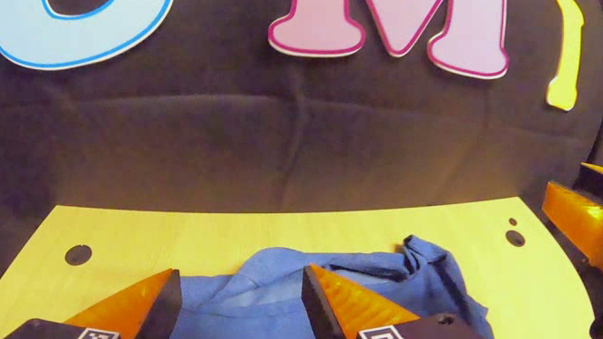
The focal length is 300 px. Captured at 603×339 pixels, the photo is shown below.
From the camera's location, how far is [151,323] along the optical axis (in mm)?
90

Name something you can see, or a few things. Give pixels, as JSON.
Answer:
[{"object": "wooden table", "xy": [530, 292]}]

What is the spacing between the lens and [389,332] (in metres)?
0.081

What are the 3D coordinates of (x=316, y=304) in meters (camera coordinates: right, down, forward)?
(0.010, 0.069, 0.120)

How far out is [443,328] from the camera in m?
0.079

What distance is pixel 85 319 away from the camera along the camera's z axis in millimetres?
73

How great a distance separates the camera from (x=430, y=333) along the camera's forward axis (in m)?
0.077

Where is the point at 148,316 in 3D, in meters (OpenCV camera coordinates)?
(-0.056, 0.066, 0.089)

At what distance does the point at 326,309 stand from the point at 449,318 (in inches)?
1.99

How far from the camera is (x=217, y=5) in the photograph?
20.1 centimetres

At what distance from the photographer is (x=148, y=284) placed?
11.1 centimetres

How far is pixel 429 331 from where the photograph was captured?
7.9cm
